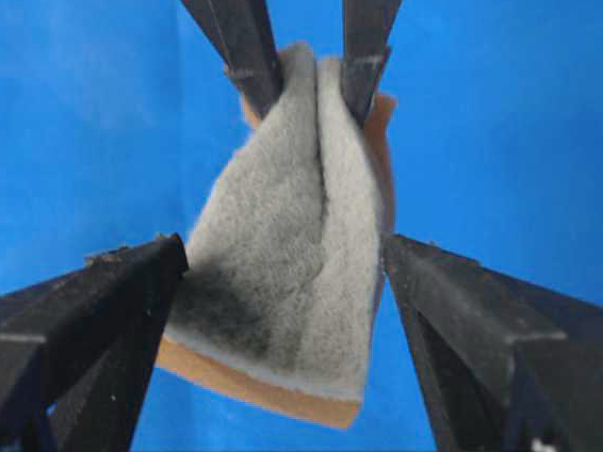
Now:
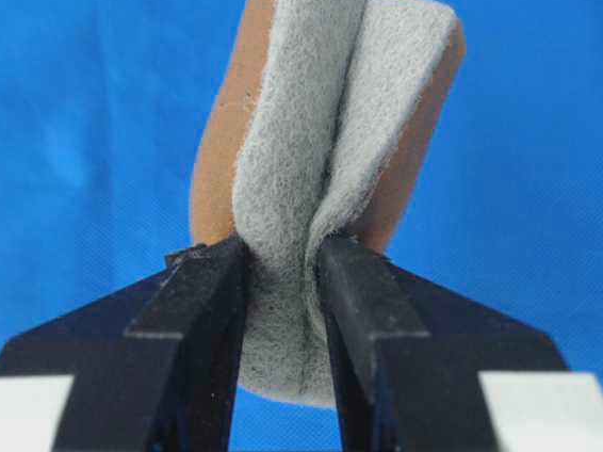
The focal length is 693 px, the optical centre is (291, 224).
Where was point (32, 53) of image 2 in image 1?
[126, 213]
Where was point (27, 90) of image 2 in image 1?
[122, 240]
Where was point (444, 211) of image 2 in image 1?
hidden
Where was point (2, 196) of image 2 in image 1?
hidden
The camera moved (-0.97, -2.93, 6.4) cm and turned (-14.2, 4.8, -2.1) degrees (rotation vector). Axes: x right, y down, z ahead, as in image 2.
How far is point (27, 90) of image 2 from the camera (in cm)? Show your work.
Match in image 1: (122, 240)
Lens distortion: small
Corrected for the turn = (122, 240) rotated by (14.2, -4.8, 2.1) degrees = (56, 56)
Shift in y = 56 - 90 = -34 px
Pixels from centre = 56 - 224 = -168 px
Depth = (focal length · move down - pixels from centre · move ahead) / shift = (693 · (-2.93) - (-168) · 6.4) / (-34) = (-2030.49 - (-1075.2)) / (-34) = -955.29 / (-34) = 28.1 cm
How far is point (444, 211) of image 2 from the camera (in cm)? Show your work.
Match in image 1: hidden, so can't triangulate
Depth ≈ 26.7 cm
